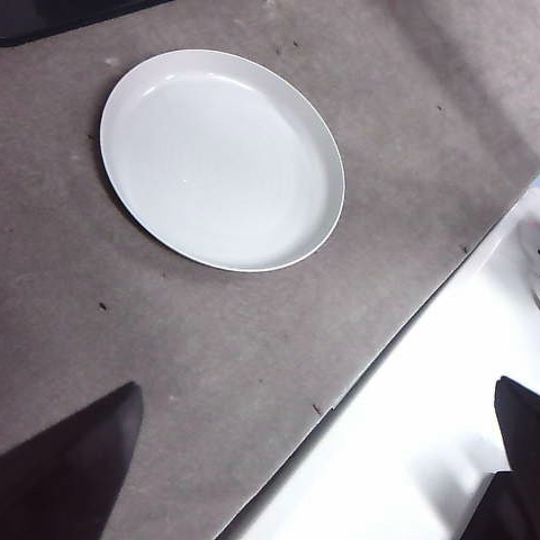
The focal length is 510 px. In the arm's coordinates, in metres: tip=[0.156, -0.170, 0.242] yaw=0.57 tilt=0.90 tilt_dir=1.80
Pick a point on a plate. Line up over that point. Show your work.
Plate: pixel (222, 156)
Going straight down, the gripper lands at: (175, 477)
Gap right in the image ≈ 0.003 m
Gap up in the image ≈ 0.229 m
Image right, in the arm's axes = (cos(yaw), sin(yaw)) = (cos(0.57), sin(0.57)) = (0.842, 0.540)
Image up, in the arm's axes = (-sin(yaw), cos(yaw)) = (-0.540, 0.842)
Move = gap right * image right + gap up * image up = 0.003 * (0.842, 0.540) + 0.229 * (-0.540, 0.842) = (-0.121, 0.194) m
Goal = tip + move = (0.156, -0.170) + (-0.121, 0.194) = (0.035, 0.024) m
Length of the move = sqrt((-0.121)^2 + 0.194^2) = 0.229 m
Lined up before moving (within 0.02 m)? 0.229 >= 0.02, so no
